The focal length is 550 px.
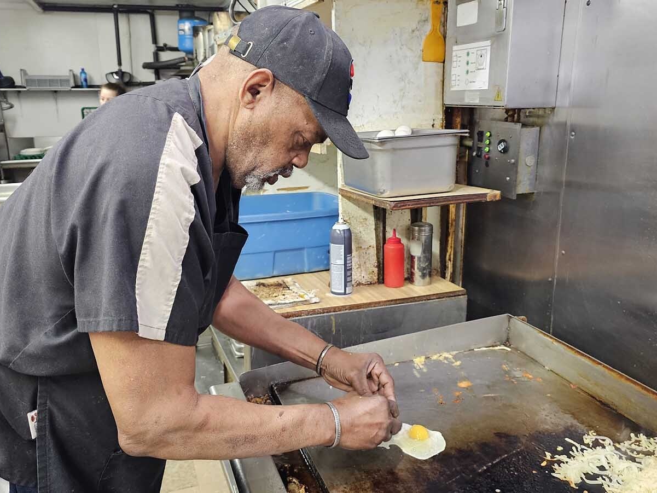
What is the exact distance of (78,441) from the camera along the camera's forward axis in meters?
1.08

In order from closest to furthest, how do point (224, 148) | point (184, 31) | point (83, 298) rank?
point (83, 298), point (224, 148), point (184, 31)

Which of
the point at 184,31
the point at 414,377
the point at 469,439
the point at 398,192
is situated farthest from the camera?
the point at 184,31

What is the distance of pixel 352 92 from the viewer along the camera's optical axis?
214cm

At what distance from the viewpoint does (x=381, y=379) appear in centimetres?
142

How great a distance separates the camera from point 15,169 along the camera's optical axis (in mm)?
5997

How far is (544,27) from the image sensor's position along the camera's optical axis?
1.71 m

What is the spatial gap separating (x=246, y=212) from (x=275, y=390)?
1593 mm

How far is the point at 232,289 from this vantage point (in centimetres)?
152

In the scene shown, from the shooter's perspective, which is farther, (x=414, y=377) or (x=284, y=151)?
(x=414, y=377)

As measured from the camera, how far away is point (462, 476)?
3.84 feet

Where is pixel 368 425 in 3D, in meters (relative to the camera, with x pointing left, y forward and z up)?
(-0.08, 1.15, -0.38)

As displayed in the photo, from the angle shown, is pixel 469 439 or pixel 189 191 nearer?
pixel 189 191

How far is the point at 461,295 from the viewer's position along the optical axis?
2.21m

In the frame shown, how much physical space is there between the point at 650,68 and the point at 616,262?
1.77 ft

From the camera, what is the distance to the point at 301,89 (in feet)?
3.33

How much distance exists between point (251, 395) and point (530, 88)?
127 centimetres

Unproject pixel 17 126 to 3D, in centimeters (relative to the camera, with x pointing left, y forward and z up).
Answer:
(378, 657, 146)

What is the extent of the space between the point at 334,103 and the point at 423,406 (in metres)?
0.84

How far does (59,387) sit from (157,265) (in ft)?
1.35

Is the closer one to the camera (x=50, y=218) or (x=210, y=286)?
(x=50, y=218)

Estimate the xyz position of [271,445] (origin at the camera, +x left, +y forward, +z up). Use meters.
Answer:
(0.11, 1.03, -0.37)

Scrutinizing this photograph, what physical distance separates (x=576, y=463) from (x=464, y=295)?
1058 millimetres
